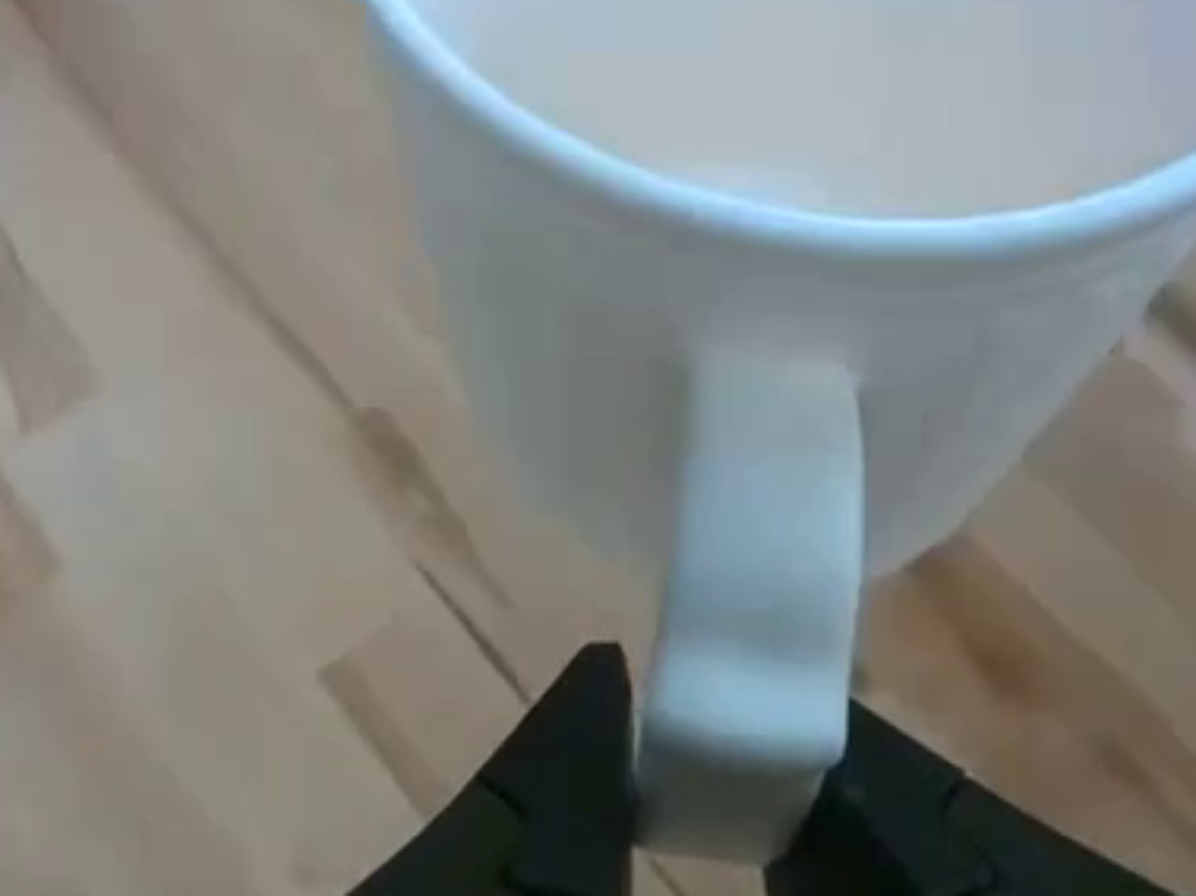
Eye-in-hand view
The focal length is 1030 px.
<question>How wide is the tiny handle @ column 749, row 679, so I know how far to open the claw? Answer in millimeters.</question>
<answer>14 mm.</answer>
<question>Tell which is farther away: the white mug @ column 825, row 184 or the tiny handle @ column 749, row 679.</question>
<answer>The white mug.</answer>
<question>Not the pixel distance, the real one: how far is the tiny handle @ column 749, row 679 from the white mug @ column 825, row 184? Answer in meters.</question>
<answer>0.085 m.</answer>
